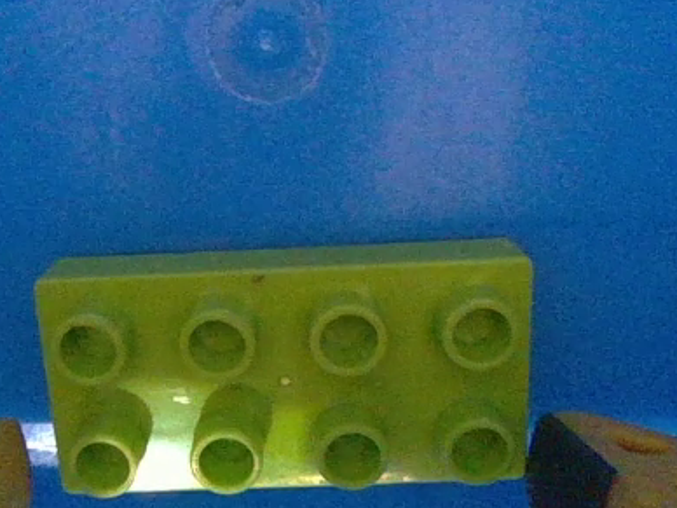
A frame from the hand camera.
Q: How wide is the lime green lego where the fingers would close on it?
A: 32 millimeters
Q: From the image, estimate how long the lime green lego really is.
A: 63 millimeters
